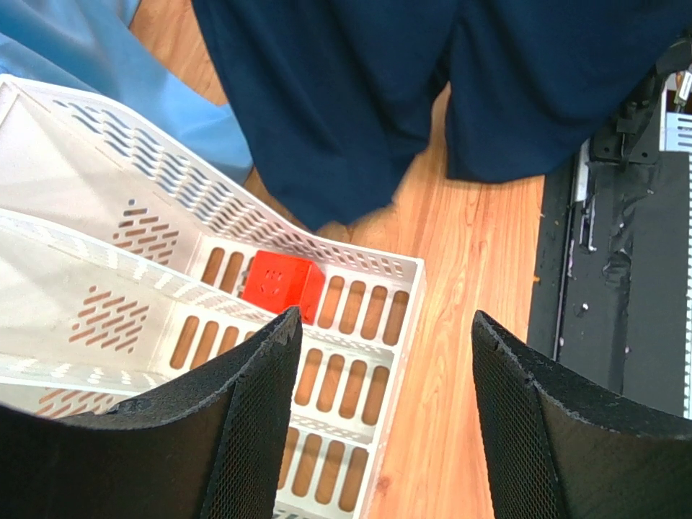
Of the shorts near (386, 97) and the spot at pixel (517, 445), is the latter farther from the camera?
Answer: no
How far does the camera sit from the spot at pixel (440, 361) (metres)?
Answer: The depth is 0.47 m.
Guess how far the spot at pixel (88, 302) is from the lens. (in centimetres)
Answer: About 40 cm from the camera.
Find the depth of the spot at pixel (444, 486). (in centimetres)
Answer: That's 43 cm.
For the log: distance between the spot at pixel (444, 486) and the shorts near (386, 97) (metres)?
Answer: Approximately 0.36 m.
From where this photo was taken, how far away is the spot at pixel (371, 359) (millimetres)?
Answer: About 474 mm.
